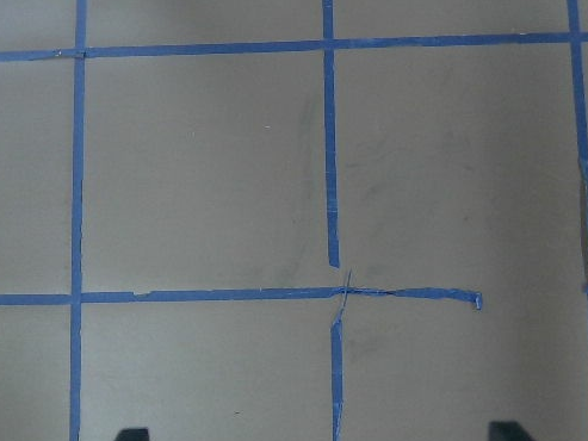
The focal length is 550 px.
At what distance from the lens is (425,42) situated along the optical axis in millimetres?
544

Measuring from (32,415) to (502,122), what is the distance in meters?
0.522

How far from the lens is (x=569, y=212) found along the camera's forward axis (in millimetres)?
527

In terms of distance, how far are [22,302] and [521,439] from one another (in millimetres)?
494

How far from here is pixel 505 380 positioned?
1.673 feet

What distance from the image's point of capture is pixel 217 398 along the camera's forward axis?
0.506 m

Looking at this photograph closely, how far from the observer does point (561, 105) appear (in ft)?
1.765

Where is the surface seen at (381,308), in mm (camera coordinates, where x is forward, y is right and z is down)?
(516, 81, 82)

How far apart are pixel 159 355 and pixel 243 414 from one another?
0.096 metres

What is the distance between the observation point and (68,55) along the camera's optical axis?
539mm

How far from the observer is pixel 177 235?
1.714 ft

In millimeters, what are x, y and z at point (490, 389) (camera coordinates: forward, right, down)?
(509, 180, 155)

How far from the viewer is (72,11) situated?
544mm

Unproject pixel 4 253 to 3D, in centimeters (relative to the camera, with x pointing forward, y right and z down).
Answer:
(51.9, -27.7, 3.1)

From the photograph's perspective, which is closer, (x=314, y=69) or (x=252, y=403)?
(x=252, y=403)

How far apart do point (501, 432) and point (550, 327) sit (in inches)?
16.63

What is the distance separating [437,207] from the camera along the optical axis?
0.527 m

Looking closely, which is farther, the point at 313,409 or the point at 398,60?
the point at 398,60

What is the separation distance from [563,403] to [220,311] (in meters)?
0.326

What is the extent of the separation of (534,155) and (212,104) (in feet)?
1.015
